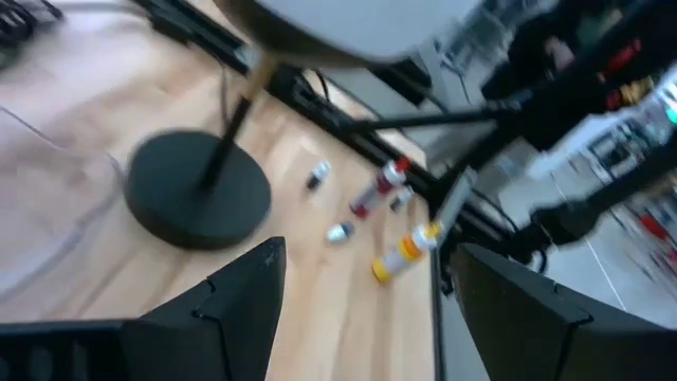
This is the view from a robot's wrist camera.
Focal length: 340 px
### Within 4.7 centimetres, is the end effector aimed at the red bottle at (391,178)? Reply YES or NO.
NO

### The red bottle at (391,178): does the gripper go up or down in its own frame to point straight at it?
Down

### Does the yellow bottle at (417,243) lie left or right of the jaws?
Right

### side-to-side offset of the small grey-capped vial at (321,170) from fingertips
4.0 centimetres to the left

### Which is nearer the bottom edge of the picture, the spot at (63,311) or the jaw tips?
The spot at (63,311)

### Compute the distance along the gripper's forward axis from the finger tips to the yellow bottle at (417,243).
28.0 centimetres

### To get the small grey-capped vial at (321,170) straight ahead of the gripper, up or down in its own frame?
Down

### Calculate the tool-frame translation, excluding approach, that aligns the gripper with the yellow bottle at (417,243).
8.2 centimetres to the right; 14.7 centimetres down

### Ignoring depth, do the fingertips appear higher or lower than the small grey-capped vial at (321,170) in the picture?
Lower

